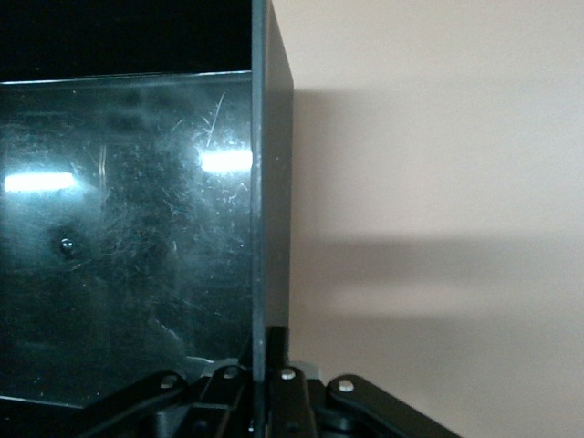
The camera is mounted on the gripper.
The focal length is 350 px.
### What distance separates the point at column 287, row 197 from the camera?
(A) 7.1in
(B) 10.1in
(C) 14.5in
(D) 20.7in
A

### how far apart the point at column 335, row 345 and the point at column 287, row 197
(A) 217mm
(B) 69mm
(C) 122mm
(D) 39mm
C

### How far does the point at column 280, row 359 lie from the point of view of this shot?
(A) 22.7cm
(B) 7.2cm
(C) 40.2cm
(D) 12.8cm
D

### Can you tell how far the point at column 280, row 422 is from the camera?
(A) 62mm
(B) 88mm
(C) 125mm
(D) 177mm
B

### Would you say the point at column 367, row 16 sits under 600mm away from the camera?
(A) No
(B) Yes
B

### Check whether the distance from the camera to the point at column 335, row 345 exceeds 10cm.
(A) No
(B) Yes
B

